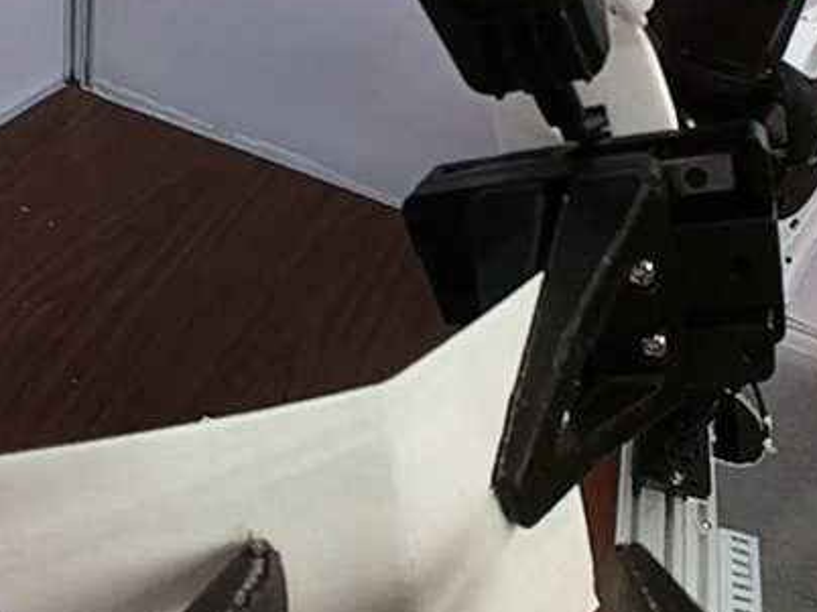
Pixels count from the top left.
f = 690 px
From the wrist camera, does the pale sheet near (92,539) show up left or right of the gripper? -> left
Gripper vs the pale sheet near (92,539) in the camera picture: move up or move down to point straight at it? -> up
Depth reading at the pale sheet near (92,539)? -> 7.6 centimetres
